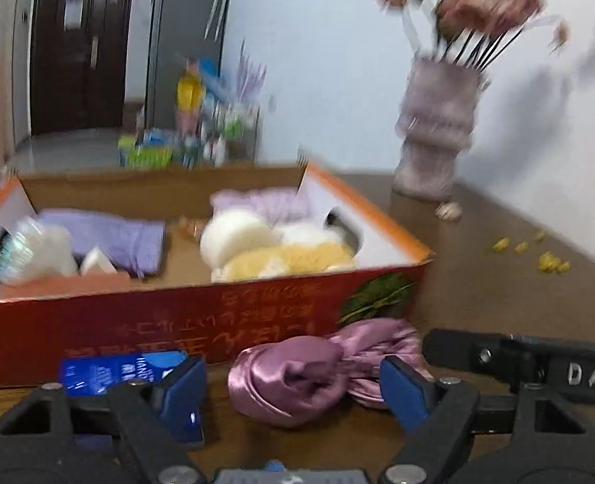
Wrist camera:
Can you tell how far the red cardboard box at (140, 321) is from the camera?
19.5 centimeters.
What's the range from the camera to the surface at (298, 313)?
23.3 centimeters.
Need depth of the surface at (10, 158) from the camera.
291.7 centimeters.
